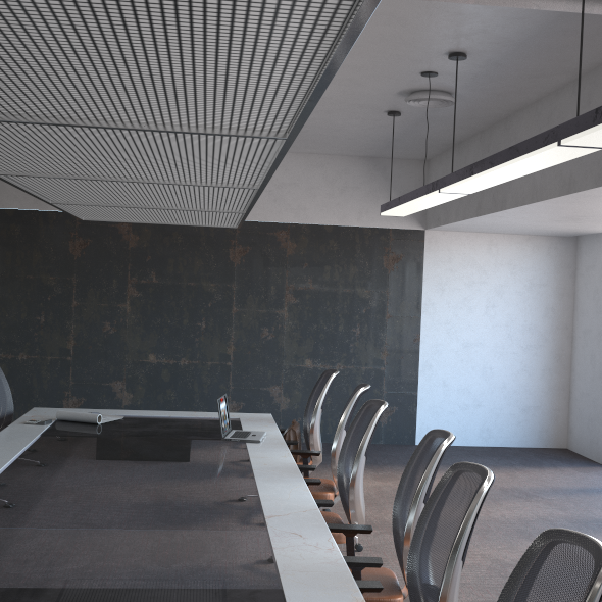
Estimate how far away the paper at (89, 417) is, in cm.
675.6
